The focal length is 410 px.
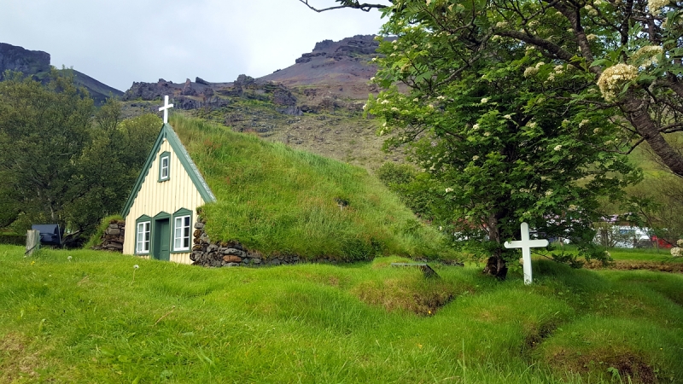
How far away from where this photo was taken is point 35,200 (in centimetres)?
2872

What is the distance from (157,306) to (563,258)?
28.8 ft

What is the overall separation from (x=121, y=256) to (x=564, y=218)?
14188mm

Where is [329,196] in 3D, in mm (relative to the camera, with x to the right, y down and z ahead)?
(-577, 219, 18922)

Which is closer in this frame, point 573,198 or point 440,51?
point 440,51

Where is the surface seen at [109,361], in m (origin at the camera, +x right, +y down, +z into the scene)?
(-2.52, 1.84, 4.42)

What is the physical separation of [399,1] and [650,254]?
2796 centimetres

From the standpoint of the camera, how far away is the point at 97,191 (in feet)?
95.9

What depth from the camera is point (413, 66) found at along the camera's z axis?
5168 mm

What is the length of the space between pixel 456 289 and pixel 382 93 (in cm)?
477

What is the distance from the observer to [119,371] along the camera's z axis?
4145mm

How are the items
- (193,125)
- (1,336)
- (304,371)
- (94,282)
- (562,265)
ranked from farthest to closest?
1. (193,125)
2. (562,265)
3. (94,282)
4. (1,336)
5. (304,371)

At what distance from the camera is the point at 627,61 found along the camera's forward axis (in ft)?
13.1

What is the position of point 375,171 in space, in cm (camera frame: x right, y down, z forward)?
(362, -215, 4356)

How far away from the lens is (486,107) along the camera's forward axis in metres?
9.69

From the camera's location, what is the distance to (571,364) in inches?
225

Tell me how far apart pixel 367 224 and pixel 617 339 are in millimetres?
12589

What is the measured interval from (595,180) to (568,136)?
2.27m

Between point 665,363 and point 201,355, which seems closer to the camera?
point 201,355

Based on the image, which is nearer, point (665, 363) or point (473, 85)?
point (665, 363)

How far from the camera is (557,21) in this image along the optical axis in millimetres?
8453

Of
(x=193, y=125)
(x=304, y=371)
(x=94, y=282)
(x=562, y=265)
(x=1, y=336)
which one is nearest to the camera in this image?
(x=304, y=371)

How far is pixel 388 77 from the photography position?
17.5ft
